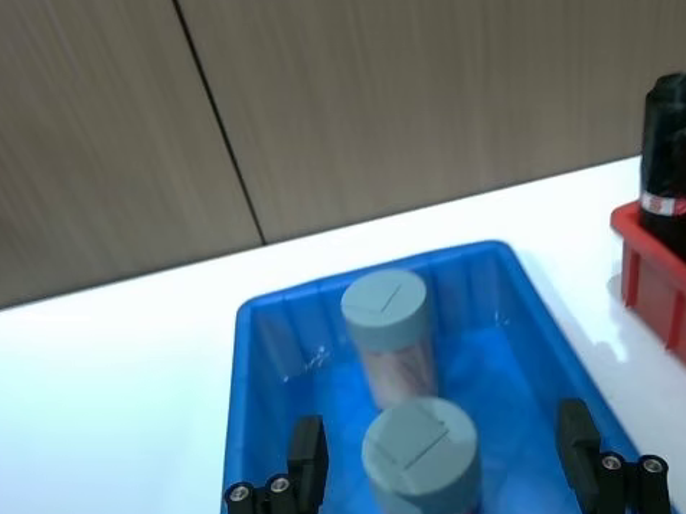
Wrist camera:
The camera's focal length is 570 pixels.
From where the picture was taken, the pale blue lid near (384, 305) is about 310 millimeters away.
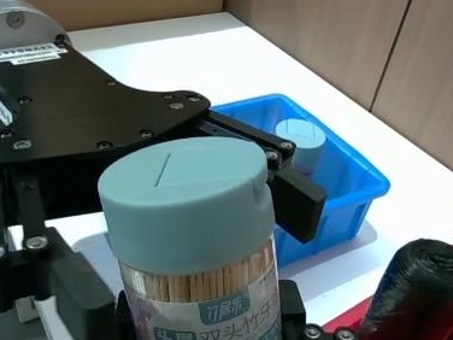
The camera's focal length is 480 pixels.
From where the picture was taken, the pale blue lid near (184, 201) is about 108 millimeters away.
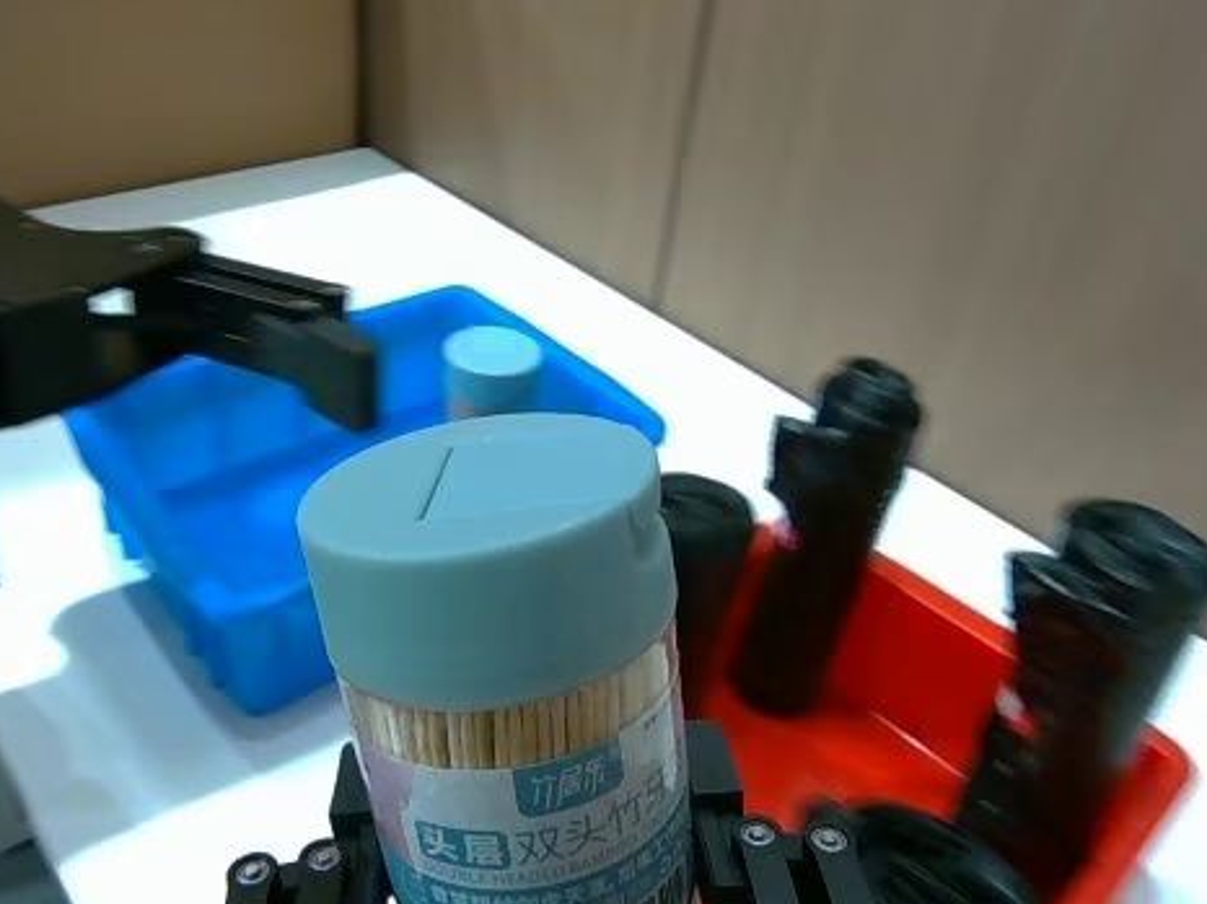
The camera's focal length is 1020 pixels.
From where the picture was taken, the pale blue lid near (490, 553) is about 107 millimeters away.
